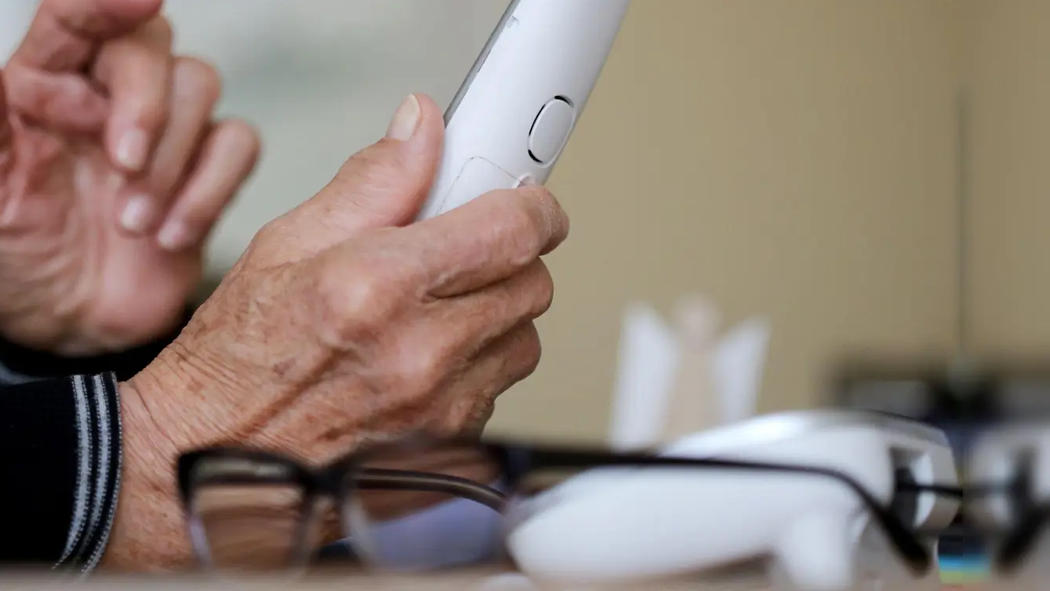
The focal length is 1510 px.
Quick question, how long is the white phone cradle seen at (746, 505)? Roughly is fine. Tell me briefly.
Roughly 9 cm at its longest.
Distance of the white cordless phone seen at (533, 72) from the lens? Roughly is fine. Tell me briefly.
The camera is 43 cm from the white cordless phone seen at (533, 72).
